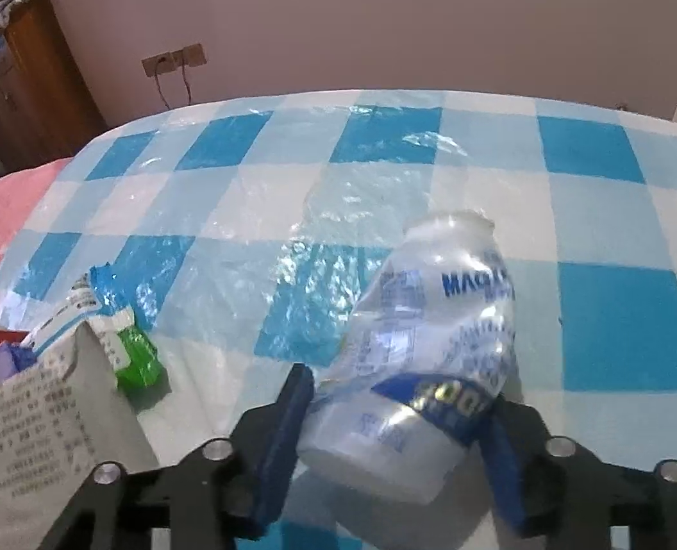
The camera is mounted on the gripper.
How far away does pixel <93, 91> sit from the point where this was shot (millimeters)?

About 1561 millimeters from the camera.

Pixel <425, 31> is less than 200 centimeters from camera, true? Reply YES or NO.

YES

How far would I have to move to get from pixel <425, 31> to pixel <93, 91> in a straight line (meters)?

My estimate is 1.625 meters.

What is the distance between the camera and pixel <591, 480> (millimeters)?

Depth: 58 millimeters.

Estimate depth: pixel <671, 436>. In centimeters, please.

It's about 8.9 centimeters away.

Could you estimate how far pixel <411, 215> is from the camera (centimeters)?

About 17.1 centimeters.

